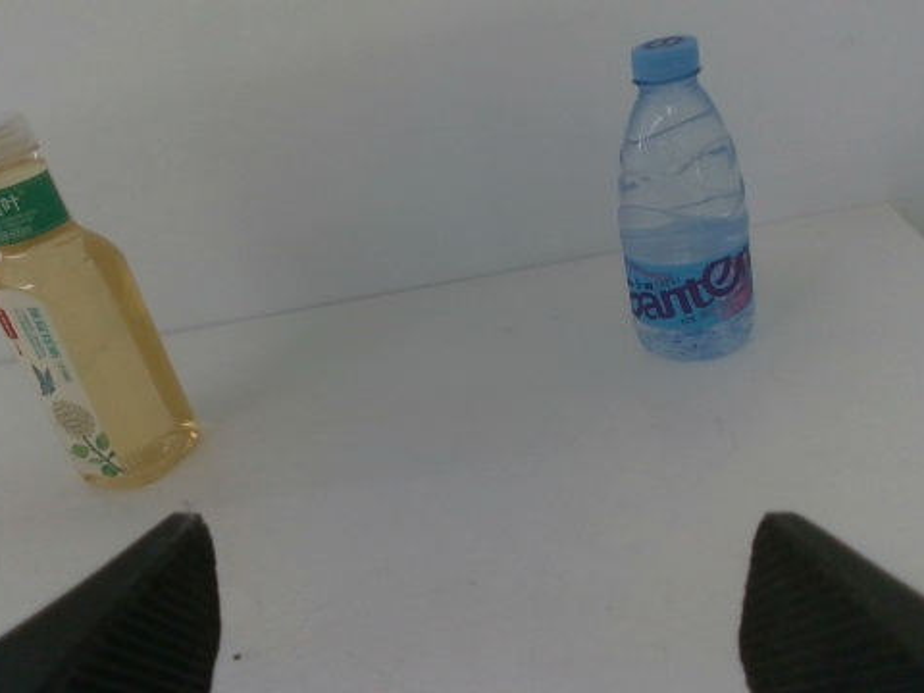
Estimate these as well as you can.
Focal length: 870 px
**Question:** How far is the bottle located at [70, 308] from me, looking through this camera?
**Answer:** Close to 44.1cm.

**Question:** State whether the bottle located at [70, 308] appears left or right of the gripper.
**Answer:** Left.

